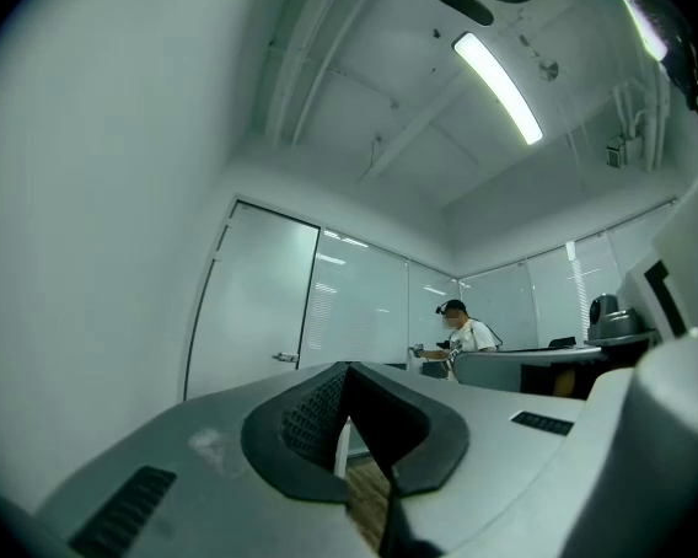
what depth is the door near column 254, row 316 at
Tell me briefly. It's 4.9 ft away.
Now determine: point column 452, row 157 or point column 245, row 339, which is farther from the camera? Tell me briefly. That's point column 452, row 157.
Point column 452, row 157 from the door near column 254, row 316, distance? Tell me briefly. Roughly 10.6 ft in a straight line.
